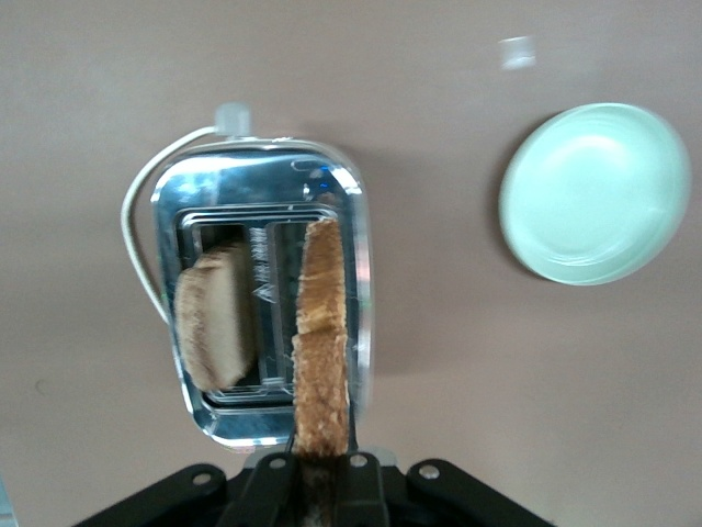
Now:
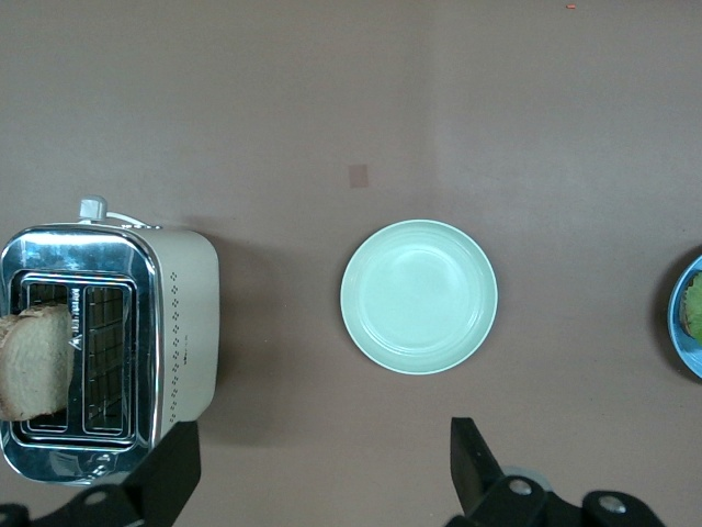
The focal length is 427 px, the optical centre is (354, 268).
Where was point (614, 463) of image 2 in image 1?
out of view
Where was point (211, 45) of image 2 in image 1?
out of view
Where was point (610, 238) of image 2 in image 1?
out of view
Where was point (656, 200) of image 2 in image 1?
out of view
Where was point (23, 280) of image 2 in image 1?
[188, 223]
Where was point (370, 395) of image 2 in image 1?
[525, 310]
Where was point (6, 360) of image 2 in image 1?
[207, 324]
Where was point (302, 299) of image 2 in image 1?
[449, 211]
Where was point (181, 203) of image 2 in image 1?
[298, 108]
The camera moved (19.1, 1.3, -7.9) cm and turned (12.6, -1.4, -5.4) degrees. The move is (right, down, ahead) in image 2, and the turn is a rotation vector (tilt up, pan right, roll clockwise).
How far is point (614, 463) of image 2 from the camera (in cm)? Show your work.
Same point in image 1: out of view, so can't triangulate
Estimated depth ≈ 57.6 cm
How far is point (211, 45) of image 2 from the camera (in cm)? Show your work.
Same point in image 1: out of view, so can't triangulate
Estimated depth ≈ 54.5 cm
